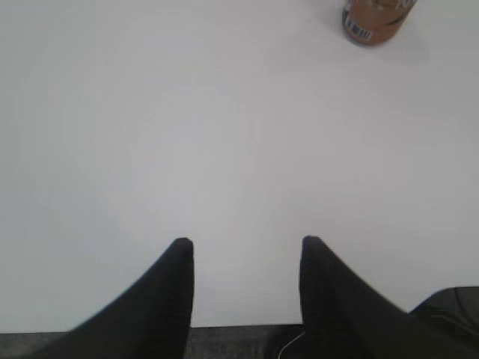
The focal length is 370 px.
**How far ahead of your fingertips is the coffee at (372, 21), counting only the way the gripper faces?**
Approximately 24.9 cm.

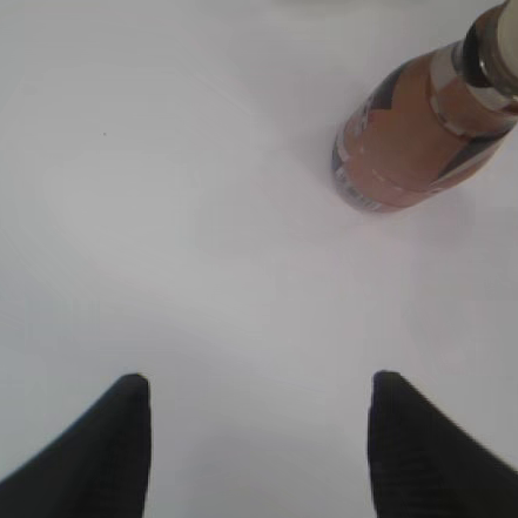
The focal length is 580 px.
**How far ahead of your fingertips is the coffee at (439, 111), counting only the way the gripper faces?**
Approximately 11.4 cm.

